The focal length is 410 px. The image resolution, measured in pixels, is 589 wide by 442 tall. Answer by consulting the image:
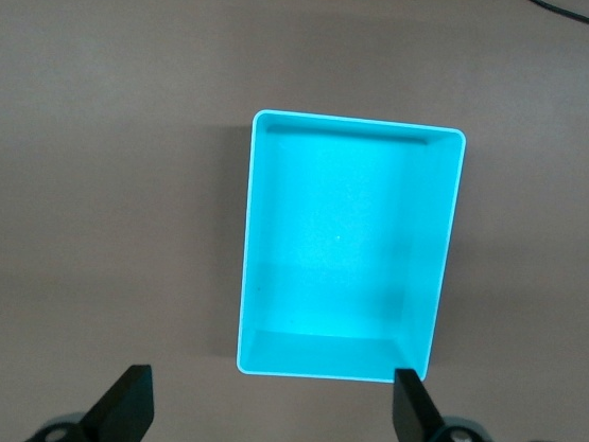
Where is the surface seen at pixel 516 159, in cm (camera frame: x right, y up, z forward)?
(31.1, 8.6, 56.7)

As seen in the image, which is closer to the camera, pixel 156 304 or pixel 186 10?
pixel 186 10

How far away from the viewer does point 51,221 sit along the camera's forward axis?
22.51 inches

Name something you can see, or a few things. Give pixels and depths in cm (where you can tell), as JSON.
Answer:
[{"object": "cable", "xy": [561, 11]}, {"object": "bin", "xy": [442, 248], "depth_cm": 49.4}]

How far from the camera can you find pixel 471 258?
0.592 m

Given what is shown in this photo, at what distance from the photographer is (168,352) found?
2.004 feet

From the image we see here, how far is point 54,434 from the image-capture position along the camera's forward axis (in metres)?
0.106

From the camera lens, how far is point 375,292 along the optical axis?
0.595m

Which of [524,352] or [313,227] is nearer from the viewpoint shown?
[313,227]

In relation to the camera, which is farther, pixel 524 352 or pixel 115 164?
pixel 524 352

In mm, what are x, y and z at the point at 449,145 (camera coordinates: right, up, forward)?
(186, 91, 490)

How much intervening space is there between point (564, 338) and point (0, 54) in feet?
2.919

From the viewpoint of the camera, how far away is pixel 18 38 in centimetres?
52.8

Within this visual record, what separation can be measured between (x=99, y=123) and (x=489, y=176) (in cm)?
53.8

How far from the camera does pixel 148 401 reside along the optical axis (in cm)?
14.6

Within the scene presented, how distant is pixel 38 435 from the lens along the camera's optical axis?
0.346 ft

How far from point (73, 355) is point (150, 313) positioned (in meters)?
0.135

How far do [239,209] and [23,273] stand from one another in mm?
321
